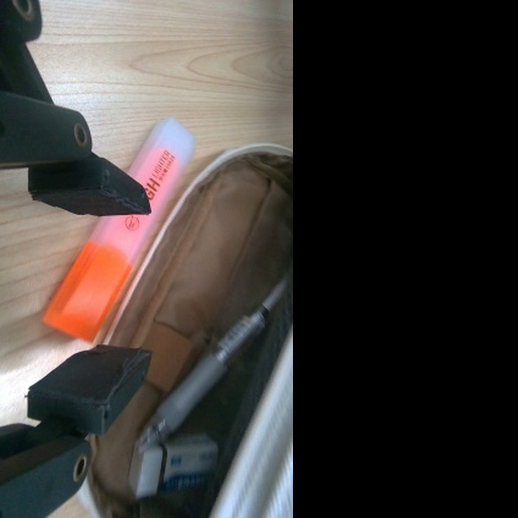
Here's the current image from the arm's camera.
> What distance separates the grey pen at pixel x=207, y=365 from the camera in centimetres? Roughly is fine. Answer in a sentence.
The photo places the grey pen at pixel x=207, y=365 at a depth of 13 centimetres.
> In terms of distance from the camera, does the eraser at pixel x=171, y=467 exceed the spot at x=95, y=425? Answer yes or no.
Yes.
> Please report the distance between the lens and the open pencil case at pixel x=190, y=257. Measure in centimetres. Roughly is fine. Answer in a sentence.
From the viewpoint of this photo, the open pencil case at pixel x=190, y=257 is 14 centimetres away.
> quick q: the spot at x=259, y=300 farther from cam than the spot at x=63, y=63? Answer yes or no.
Yes.
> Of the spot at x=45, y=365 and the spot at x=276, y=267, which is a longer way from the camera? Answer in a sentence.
Looking at the spot at x=45, y=365 and the spot at x=276, y=267, the one further back is the spot at x=276, y=267.
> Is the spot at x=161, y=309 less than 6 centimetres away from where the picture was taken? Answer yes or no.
No.
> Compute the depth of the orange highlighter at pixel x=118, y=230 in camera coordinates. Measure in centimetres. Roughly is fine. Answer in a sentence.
The depth at the orange highlighter at pixel x=118, y=230 is 12 centimetres.
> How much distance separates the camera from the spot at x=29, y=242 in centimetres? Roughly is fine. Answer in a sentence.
The spot at x=29, y=242 lies at roughly 12 centimetres from the camera.
